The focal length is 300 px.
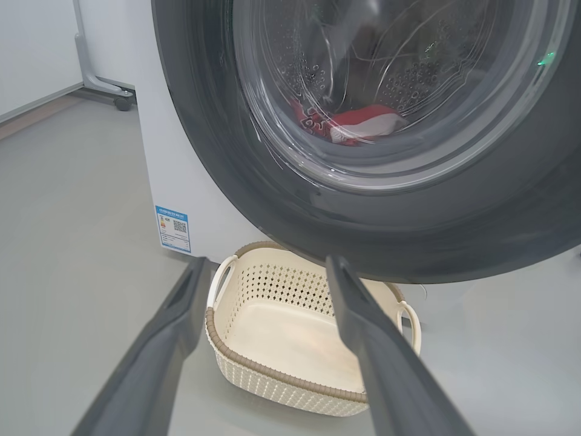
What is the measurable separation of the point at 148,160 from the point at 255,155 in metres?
0.175

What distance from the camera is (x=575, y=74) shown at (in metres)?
0.232

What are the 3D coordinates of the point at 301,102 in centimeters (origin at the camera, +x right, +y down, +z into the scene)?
(1.3, -12.7, 32.5)

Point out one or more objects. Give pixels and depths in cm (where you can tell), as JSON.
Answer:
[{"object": "blue label", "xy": [172, 229], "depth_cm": 47.1}, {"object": "door glass", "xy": [353, 123]}, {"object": "basket", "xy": [263, 371]}]

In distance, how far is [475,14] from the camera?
255mm

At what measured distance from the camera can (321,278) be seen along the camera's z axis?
1.538ft

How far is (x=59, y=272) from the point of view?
1.465ft

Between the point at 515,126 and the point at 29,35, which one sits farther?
the point at 29,35

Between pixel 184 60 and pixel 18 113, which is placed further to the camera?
pixel 18 113

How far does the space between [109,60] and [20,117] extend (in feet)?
0.936

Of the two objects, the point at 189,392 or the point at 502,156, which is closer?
the point at 502,156

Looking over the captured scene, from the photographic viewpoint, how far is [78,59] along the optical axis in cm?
77.7

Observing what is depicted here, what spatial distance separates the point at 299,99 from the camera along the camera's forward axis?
1.062 feet

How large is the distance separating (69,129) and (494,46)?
2.890ft

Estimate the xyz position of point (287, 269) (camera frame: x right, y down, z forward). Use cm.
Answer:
(-0.4, 7.9, 46.5)

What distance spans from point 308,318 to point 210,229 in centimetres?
21.9

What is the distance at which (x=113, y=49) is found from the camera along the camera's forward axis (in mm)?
765

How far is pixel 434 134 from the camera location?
0.309 m
